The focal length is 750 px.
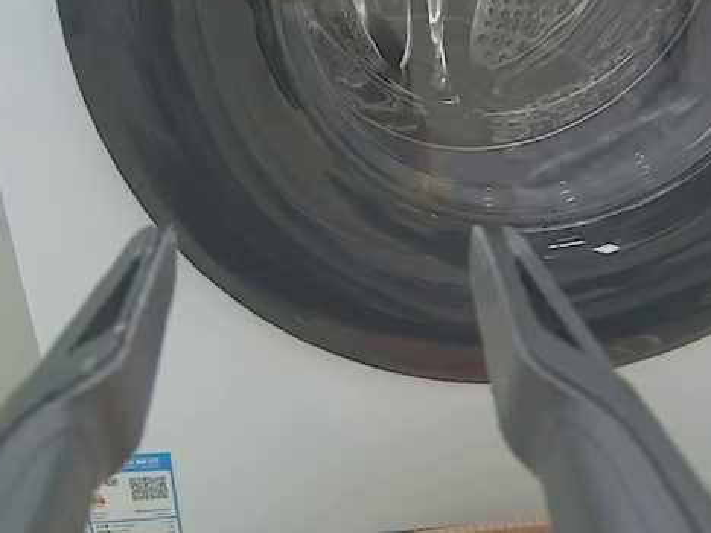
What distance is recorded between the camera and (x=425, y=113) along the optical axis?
0.458 meters

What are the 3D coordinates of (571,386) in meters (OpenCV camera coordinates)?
(0.024, 0.013, 0.084)

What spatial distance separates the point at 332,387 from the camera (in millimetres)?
549

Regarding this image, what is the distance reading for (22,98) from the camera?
15.56 inches

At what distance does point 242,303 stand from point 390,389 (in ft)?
0.450

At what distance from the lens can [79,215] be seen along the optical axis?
0.447 meters

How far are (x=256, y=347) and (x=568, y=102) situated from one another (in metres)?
0.263

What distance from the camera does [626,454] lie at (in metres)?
0.076

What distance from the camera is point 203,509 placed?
1.947 feet

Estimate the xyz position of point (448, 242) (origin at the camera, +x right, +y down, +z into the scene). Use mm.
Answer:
(59, -16, 469)

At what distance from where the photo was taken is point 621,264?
480 millimetres

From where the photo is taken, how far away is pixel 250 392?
543mm

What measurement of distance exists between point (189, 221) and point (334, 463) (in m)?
0.246

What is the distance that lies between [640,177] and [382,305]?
0.587 feet

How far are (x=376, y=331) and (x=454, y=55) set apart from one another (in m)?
0.181

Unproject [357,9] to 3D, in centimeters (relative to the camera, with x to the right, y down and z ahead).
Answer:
(0.2, -14.8, 42.2)

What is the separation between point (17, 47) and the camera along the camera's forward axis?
0.378 meters
